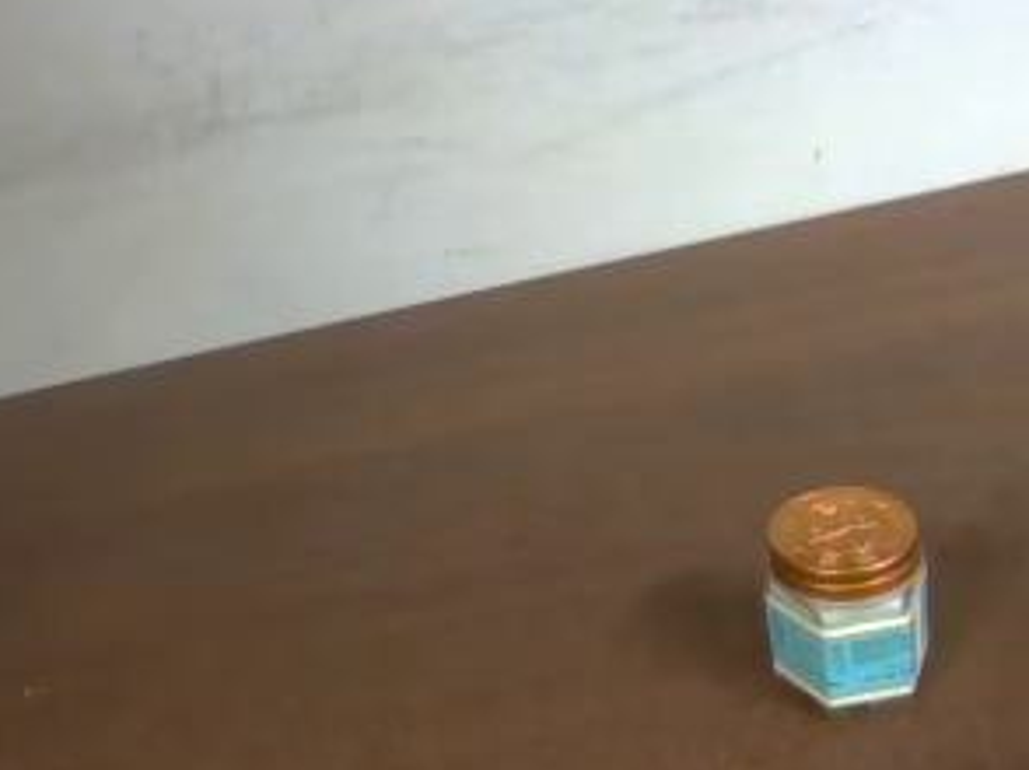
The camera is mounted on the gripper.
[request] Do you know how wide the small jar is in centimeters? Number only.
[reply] 4.2
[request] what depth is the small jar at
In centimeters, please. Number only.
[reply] 29.7
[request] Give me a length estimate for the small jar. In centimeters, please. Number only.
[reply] 6.0
